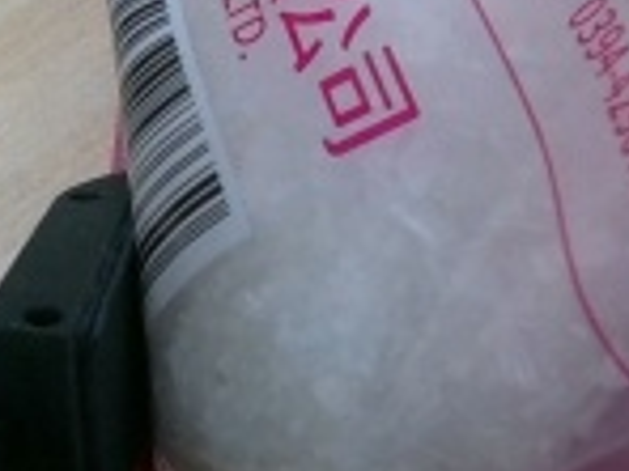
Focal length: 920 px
(1) distance camera pixel [61, 19]
Report lengths in cm. Roughly is fine. Say it as you would aloud.
Solution: Thirteen centimetres.
(2) distance from pixel [108, 303] to pixel [163, 78]? Report lengths in cm. Roughly is fine. Say it as you would aloud.
Solution: Two centimetres.
(3) Could you estimate how far pixel [163, 78] is from the camera? Report lengths in cm. Roughly is fine. Say it as you would aloud.
Solution: Seven centimetres.
(4) Tell me if pixel [108, 303] is beyond 14 centimetres from the camera. (yes/no)
Solution: No.
(5) How long would a straight line from pixel [61, 19] to pixel [367, 413] be? Report lengths in cm. Roughly is fine. Say it as you would aloud.
Solution: Nine centimetres.
